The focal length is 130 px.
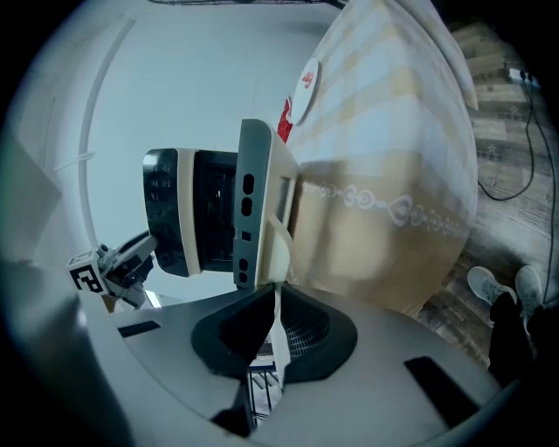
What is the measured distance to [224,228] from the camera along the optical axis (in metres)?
0.239

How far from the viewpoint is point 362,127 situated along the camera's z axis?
0.085 m

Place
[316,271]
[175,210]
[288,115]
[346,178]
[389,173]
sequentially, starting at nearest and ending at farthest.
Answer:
1. [389,173]
2. [346,178]
3. [316,271]
4. [175,210]
5. [288,115]

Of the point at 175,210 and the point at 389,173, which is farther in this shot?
the point at 175,210

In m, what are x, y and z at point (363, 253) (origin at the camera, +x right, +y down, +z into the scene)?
(0.063, 0.024, 0.088)

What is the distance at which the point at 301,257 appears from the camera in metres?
0.200

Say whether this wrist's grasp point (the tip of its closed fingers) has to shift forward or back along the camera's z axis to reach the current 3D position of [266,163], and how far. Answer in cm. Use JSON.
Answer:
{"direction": "back", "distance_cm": 2.6}

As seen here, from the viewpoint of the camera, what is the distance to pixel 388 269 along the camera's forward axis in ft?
0.214

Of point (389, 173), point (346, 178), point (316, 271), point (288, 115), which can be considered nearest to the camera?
point (389, 173)

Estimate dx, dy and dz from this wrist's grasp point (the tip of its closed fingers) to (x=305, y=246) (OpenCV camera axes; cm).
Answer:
(4.5, -1.6, 8.5)

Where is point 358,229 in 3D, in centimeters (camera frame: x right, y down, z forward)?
(6.2, 0.6, 9.5)

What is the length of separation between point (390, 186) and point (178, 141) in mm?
751

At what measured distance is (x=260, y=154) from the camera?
0.259ft

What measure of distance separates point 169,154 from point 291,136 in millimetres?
273

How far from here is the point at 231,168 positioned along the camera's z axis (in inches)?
7.81

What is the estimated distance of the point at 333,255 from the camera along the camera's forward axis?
0.125 metres

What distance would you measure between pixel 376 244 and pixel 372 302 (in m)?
0.041

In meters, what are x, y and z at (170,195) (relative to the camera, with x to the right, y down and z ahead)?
(-0.171, -0.040, 0.171)

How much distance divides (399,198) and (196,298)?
112.0 centimetres

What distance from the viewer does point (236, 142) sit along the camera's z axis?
52.1cm

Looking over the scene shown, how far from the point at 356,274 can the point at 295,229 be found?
5.94 inches

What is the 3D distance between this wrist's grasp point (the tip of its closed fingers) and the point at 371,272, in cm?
7.9

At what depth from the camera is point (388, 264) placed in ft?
0.216

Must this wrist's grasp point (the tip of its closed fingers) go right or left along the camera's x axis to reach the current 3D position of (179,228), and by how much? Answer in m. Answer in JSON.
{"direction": "left", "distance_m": 0.161}

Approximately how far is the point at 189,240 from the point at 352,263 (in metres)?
0.243

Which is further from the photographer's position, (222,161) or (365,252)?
(222,161)

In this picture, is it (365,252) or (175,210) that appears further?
(175,210)
